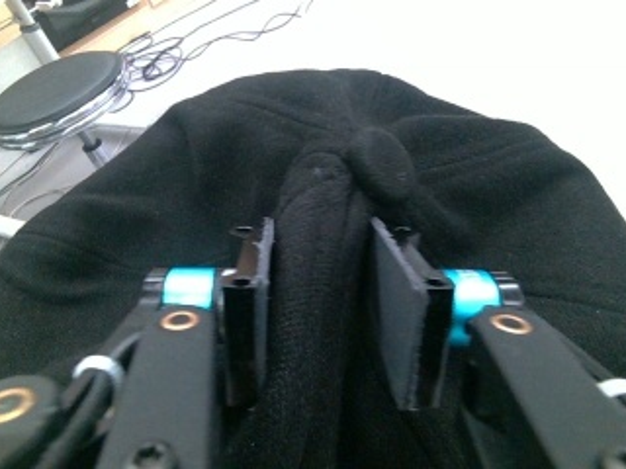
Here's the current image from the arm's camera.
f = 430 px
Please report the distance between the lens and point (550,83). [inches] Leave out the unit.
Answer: 10.6
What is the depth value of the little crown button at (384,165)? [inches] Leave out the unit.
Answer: 5.0
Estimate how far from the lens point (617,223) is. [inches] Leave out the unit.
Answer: 4.7
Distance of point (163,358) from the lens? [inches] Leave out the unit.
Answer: 2.4
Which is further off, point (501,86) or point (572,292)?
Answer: point (501,86)
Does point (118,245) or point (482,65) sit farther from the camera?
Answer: point (482,65)
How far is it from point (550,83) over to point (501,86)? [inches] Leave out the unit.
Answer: 1.1
